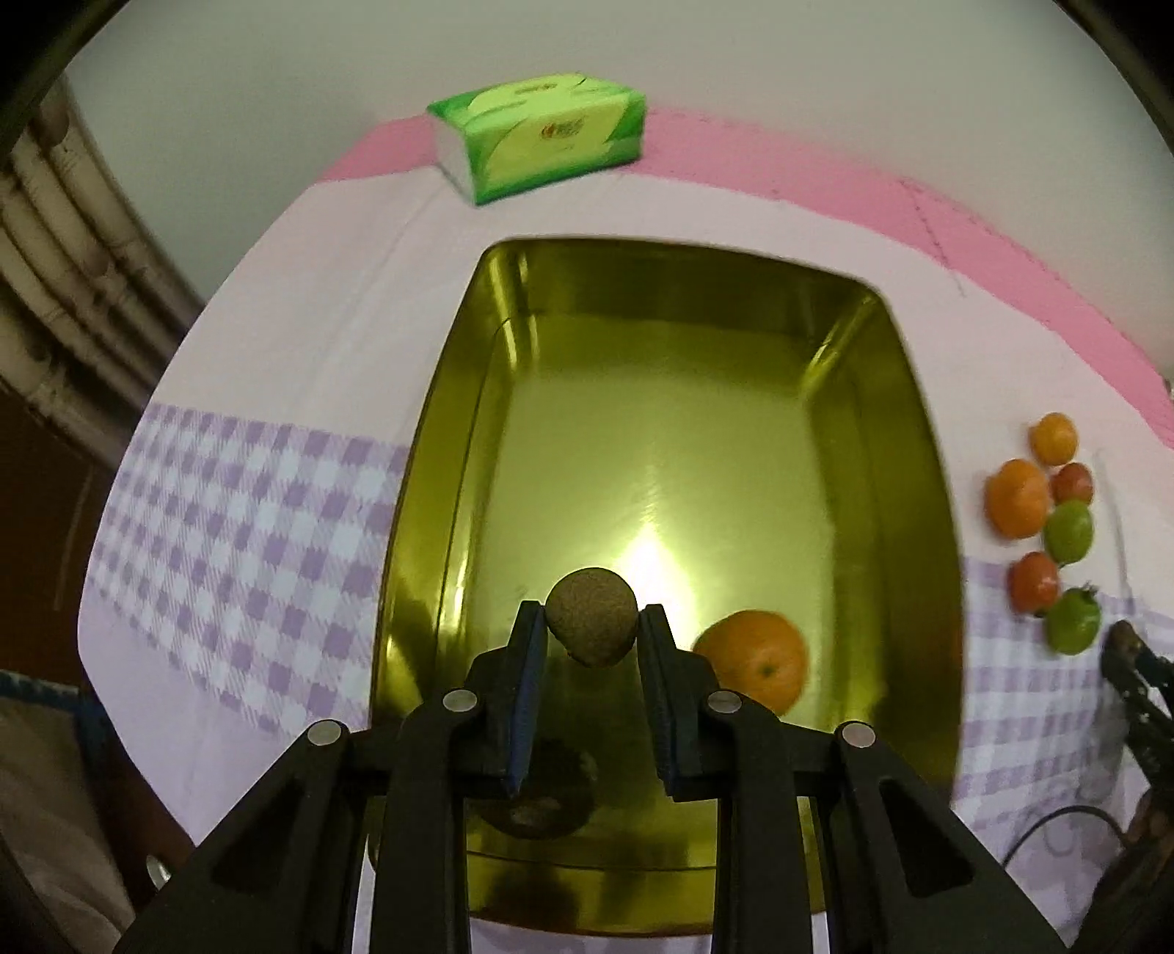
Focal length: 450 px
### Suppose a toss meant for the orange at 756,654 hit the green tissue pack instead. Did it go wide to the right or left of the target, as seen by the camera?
left

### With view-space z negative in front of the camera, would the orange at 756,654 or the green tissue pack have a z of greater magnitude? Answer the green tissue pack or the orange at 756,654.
the green tissue pack

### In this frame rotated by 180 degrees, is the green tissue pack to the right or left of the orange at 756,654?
right

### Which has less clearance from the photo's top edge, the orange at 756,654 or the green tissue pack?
the green tissue pack

